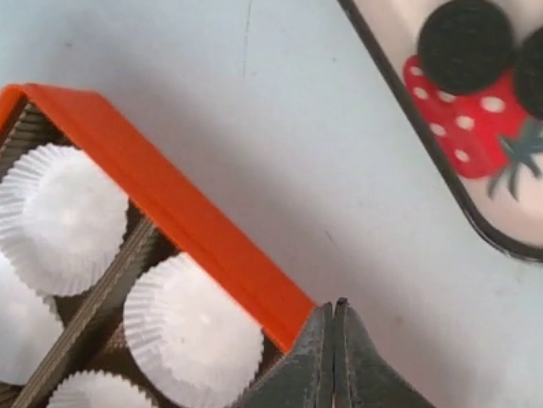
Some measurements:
Would the black cookie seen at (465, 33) be left of centre in a horizontally flipped copy of this image?
=> yes
If this photo were printed on thin paper and viewed from the front, which side would the black cookie be on, right or left?
=> right
